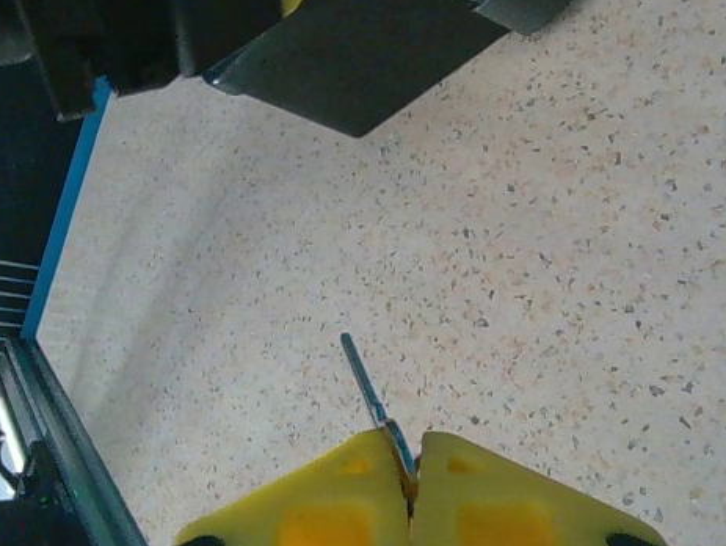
estimated depth of the spot at pixel (656, 13) = 202 mm
the spot at pixel (289, 325) distance to camera = 334 mm
nearer of the spot at pixel (323, 388) and the spot at pixel (546, 38) = the spot at pixel (546, 38)
distance to the spot at pixel (32, 535) minus distance to the spot at pixel (361, 35) = 246 mm
